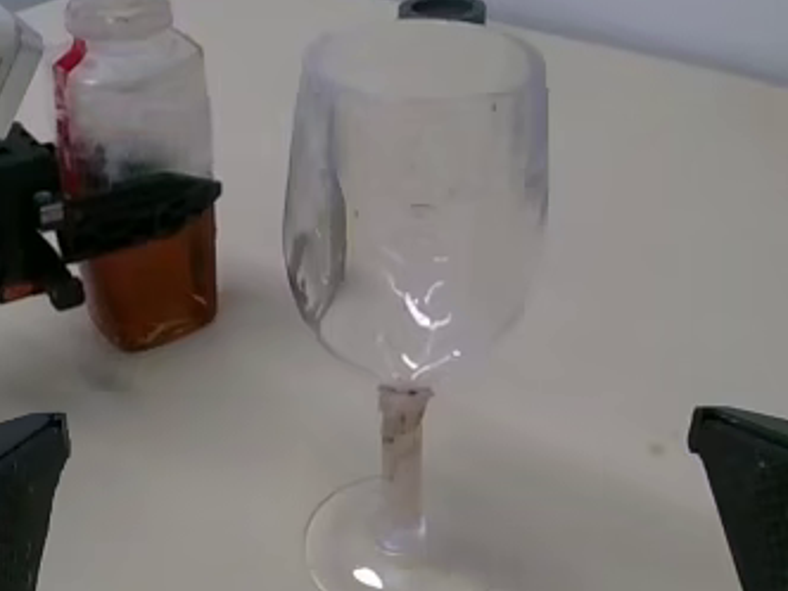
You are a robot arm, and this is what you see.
the reddish-brown drink grasp width:
0.06 metres
depth of the reddish-brown drink:
0.40 metres
